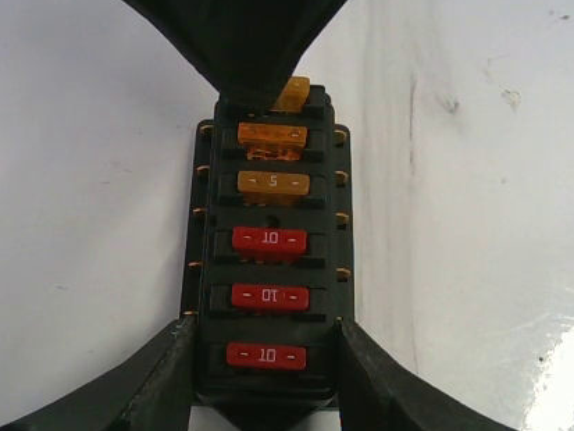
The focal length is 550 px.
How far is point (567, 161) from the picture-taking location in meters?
0.195

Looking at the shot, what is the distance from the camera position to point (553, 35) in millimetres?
218

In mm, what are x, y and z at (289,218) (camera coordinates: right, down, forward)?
(1, 1, 154)

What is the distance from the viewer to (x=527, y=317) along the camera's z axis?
17.0 centimetres

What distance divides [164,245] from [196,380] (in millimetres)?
53

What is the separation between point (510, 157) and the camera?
0.637ft

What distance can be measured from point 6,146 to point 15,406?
89 millimetres

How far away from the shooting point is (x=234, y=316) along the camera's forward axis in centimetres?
14.2

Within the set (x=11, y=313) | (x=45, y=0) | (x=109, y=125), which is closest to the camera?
(x=11, y=313)

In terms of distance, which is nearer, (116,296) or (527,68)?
(116,296)

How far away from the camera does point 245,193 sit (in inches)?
6.06

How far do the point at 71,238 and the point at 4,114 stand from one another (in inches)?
2.20

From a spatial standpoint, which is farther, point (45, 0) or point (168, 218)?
point (45, 0)

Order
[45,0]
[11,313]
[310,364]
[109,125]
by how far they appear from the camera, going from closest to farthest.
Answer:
[310,364]
[11,313]
[109,125]
[45,0]

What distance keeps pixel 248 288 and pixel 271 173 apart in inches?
1.37

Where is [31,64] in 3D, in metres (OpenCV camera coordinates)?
(-0.094, -0.055, 0.201)

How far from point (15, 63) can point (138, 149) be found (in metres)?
0.061

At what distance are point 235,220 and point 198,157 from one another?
3.2cm

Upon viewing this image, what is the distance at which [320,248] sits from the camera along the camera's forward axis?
0.486 ft

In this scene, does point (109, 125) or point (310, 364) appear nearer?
point (310, 364)

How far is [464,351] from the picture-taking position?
0.165 metres

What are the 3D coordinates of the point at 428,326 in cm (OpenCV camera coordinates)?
(4.4, 3.4, 16.7)

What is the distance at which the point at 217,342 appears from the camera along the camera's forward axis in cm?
13.9
